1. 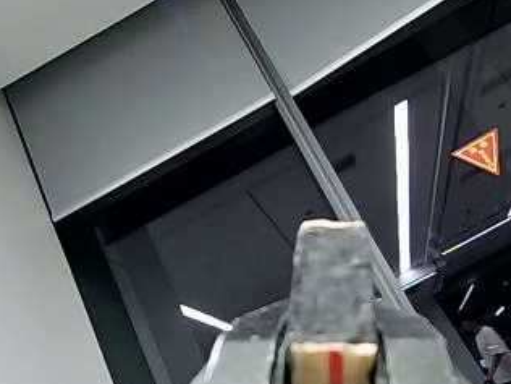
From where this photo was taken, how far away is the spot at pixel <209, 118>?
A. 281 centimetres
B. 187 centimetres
B.

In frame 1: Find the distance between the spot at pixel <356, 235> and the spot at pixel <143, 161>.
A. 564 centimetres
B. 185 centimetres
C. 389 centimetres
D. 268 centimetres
B.

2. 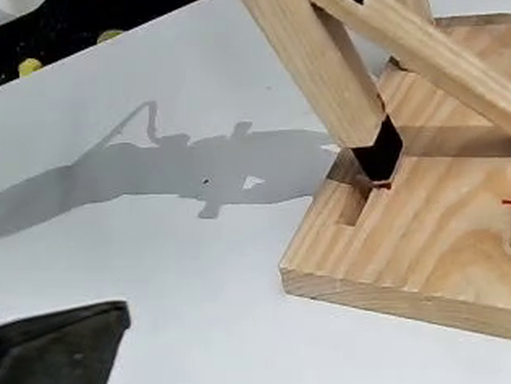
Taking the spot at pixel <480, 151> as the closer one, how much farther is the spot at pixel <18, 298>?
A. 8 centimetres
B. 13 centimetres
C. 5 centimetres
A.

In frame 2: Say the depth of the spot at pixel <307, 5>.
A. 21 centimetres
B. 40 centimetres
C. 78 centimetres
A.

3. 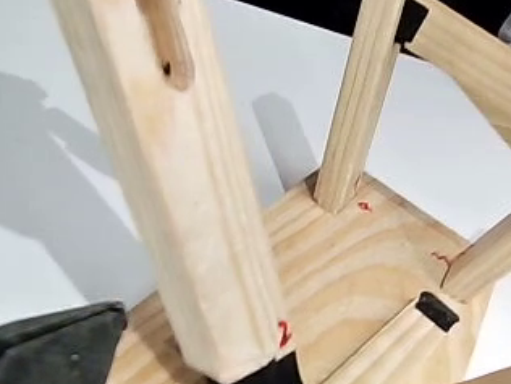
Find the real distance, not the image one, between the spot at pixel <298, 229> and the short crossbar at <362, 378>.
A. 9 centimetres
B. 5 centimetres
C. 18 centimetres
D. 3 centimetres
A.

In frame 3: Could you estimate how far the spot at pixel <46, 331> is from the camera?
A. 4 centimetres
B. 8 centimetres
B.

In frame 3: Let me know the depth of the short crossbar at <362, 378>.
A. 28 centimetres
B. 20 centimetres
B.

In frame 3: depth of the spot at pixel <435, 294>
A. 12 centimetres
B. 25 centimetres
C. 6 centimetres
B.

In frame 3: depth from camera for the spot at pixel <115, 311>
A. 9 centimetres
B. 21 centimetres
A.

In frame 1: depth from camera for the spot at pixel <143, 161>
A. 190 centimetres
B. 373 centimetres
A.

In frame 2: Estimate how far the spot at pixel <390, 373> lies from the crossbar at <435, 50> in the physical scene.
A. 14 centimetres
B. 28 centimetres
A.

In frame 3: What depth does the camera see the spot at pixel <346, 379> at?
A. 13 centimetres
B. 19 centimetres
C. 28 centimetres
B.

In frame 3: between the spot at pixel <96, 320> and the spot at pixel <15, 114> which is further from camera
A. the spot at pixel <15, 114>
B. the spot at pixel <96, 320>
A.

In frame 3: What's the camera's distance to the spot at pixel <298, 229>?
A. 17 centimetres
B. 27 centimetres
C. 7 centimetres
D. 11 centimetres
B.

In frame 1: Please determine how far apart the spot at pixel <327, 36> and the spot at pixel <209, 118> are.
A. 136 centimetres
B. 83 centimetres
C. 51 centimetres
C.

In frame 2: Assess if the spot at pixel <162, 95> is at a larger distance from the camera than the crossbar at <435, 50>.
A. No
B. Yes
B.

